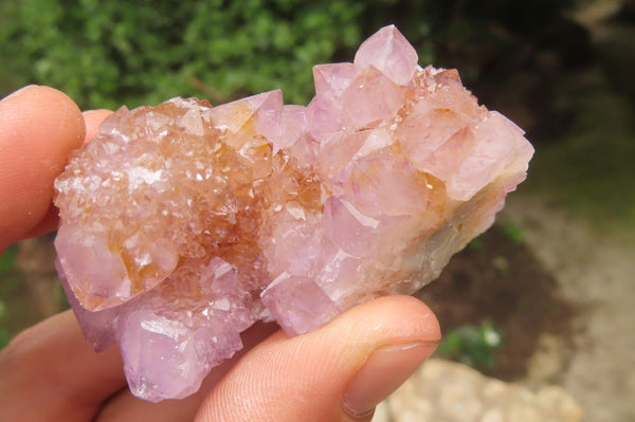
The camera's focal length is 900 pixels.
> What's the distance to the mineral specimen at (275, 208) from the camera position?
5.4 in.
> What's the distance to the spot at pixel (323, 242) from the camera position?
5.2 in.
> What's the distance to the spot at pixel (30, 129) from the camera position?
5.2 in.
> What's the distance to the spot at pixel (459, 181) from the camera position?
4.9 in.
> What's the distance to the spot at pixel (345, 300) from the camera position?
5.2 in.
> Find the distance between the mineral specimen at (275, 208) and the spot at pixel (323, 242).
0.4 in.
